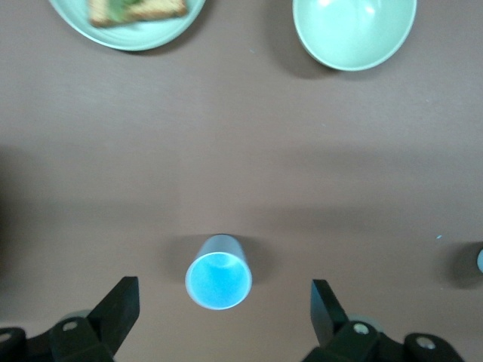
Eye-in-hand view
What are the components, in centimetres, of the vector that starts at the fingertips and ends at the blue cup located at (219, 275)? Use camera axes x right, y down, z forward.
=> -2.5, 6.8, 25.1
